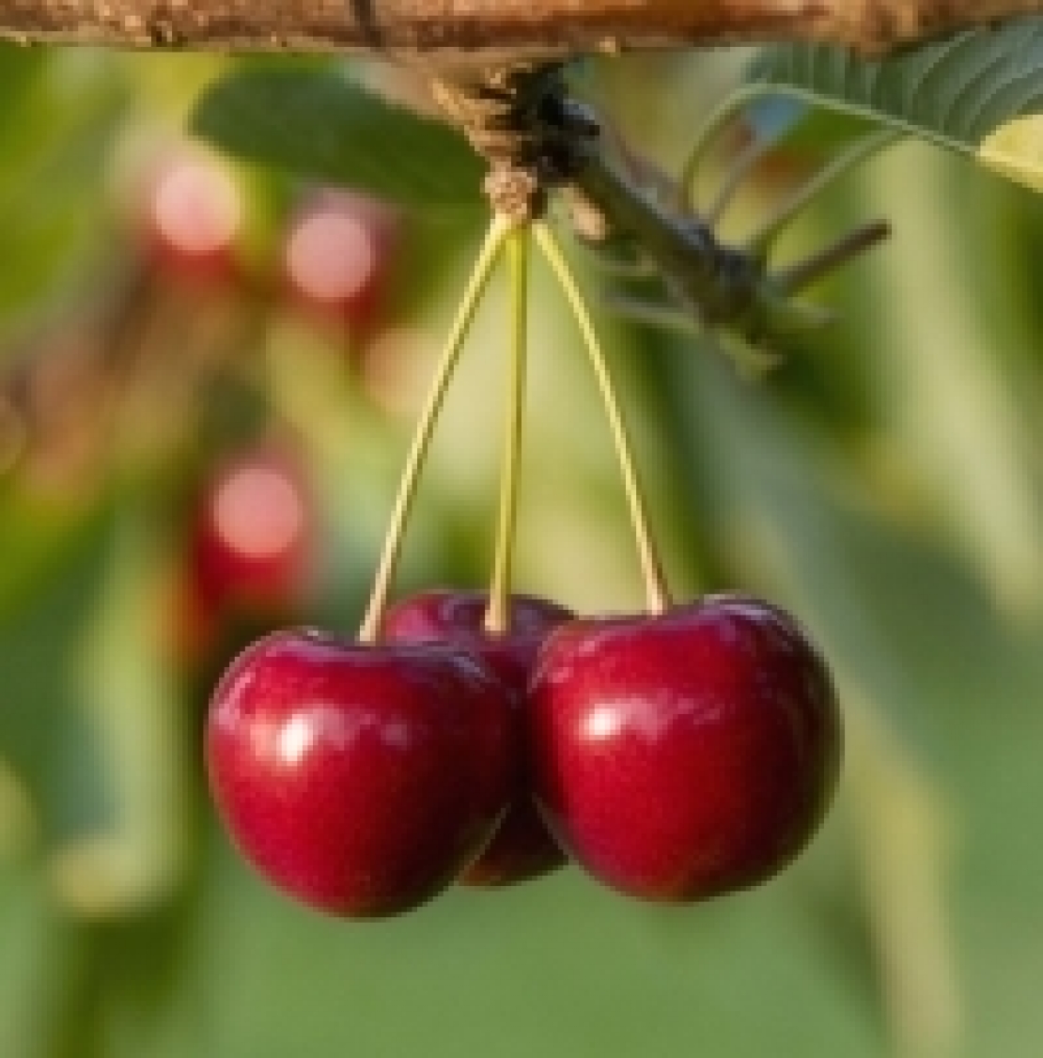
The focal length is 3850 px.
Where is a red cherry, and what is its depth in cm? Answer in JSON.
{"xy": [684, 746], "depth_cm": 29.9}
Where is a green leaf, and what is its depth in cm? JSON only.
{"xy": [337, 134], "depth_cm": 37.3}
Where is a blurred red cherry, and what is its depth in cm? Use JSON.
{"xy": [341, 257], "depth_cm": 51.4}
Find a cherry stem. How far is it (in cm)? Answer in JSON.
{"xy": [428, 425], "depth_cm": 31.7}
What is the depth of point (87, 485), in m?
0.51
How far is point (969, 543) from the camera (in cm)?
48.8
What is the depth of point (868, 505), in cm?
49.3
